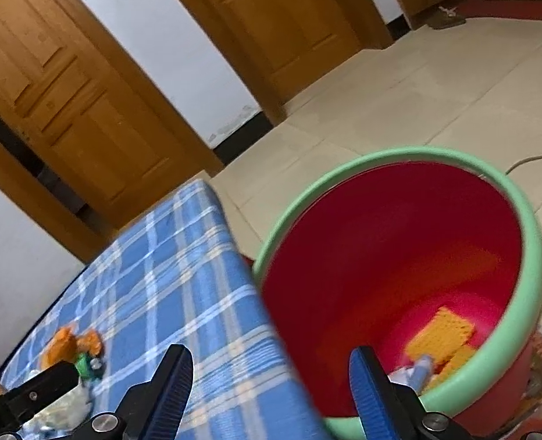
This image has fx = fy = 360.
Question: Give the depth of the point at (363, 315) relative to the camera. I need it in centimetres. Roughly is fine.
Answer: Its depth is about 41 centimetres.

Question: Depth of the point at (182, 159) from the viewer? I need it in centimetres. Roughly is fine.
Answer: About 210 centimetres.

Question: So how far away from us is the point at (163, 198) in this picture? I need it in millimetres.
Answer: I'd say 2223 millimetres.

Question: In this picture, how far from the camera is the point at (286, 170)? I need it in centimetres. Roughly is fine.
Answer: Roughly 158 centimetres.

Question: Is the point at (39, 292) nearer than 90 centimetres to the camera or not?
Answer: nope

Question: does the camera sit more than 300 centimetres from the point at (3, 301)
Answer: nope

